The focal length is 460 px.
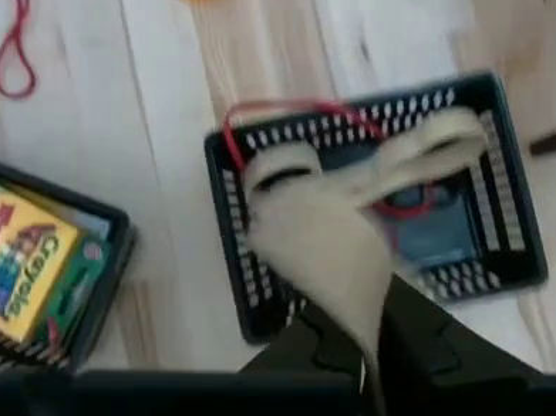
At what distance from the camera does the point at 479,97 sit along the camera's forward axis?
233 millimetres

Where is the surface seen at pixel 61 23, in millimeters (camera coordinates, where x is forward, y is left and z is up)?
(313, 142, 122)

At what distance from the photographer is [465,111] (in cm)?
23.5

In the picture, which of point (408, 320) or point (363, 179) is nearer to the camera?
point (408, 320)

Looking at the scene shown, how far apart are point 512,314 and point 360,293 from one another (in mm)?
230

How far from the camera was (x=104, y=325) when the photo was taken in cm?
29.8

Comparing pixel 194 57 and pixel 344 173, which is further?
pixel 194 57

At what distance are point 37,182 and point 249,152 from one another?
0.375 ft

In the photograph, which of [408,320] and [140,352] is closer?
[408,320]

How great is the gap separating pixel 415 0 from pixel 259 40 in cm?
10.3

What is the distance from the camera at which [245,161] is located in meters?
0.26

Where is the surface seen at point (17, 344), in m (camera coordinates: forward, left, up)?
(0.283, 0.151, -0.080)

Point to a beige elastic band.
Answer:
[344, 212]

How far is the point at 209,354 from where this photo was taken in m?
0.29

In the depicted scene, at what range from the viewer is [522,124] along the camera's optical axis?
0.895ft

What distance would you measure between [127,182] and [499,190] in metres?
0.23

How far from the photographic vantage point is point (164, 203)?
0.30 m

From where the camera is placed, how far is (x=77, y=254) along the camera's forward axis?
272 mm
